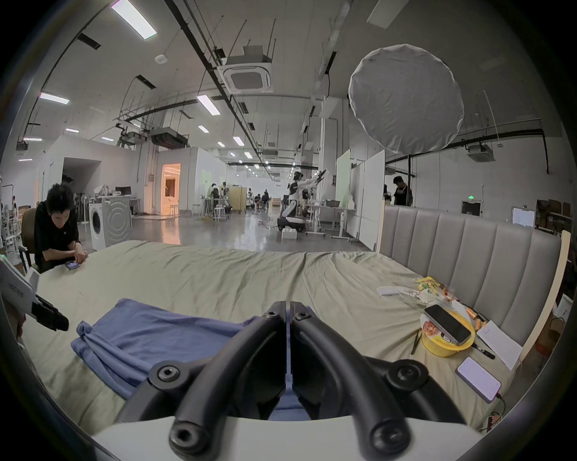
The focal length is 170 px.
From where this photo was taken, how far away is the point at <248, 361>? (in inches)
2.2
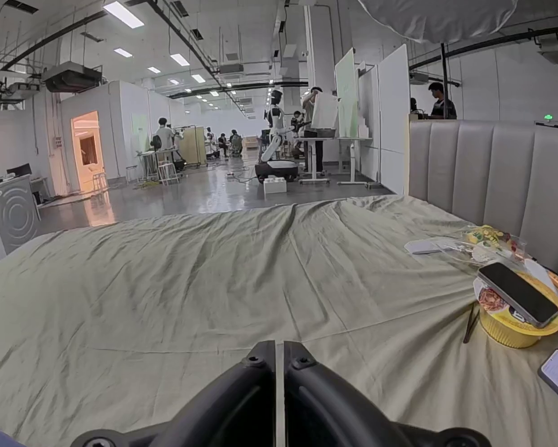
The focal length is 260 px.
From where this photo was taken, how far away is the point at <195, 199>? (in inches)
148.5
